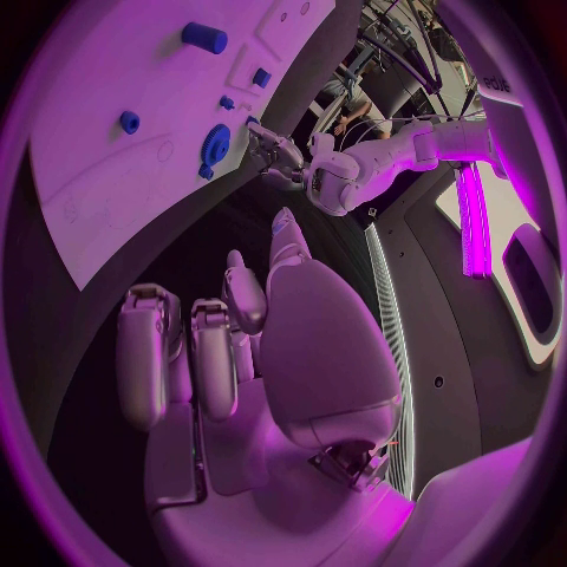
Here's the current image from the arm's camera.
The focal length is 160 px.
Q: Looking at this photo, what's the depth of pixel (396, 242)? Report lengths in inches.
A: 72.4 in.
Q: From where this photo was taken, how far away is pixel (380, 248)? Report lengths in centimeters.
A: 206.5 cm.
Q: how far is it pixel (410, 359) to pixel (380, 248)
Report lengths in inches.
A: 55.7 in.
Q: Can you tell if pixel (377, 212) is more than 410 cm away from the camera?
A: No.
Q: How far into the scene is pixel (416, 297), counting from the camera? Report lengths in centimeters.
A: 128.9 cm.
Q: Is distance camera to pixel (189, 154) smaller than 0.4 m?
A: Yes.
